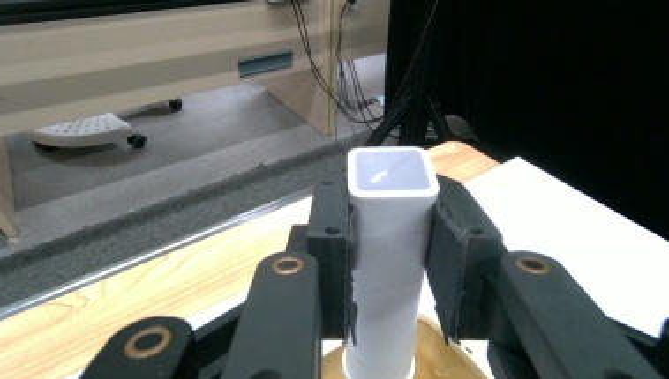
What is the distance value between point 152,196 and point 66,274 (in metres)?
0.364

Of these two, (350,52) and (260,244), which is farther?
(350,52)

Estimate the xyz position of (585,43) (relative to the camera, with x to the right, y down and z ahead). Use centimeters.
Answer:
(72.3, -42.3, 106.6)

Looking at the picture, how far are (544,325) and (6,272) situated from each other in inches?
56.99

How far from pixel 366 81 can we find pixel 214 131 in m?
0.739

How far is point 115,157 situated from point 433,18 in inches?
51.97

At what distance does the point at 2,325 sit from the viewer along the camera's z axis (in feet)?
1.055

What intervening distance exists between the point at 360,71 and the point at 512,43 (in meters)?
0.667

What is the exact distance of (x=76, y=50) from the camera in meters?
1.050

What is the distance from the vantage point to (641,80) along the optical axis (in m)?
0.981

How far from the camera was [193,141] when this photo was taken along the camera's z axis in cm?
166.8

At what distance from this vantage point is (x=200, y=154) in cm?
158.9

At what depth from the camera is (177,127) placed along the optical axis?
1752mm

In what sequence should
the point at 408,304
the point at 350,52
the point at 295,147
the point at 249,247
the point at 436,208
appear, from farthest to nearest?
the point at 295,147
the point at 350,52
the point at 249,247
the point at 408,304
the point at 436,208

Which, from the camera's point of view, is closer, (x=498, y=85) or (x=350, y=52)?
(x=498, y=85)

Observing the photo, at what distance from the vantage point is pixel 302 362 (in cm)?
5.0

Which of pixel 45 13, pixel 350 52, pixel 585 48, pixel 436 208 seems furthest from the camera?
pixel 350 52

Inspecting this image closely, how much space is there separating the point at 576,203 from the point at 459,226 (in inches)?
17.26

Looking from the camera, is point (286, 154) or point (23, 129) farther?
point (286, 154)

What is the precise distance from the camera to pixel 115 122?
154.4 cm

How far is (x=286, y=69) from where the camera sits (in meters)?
1.437

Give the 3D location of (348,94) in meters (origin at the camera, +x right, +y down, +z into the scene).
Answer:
(0.065, -0.429, 1.717)

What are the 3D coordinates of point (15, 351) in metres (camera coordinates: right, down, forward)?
(-0.246, 0.125, 0.304)
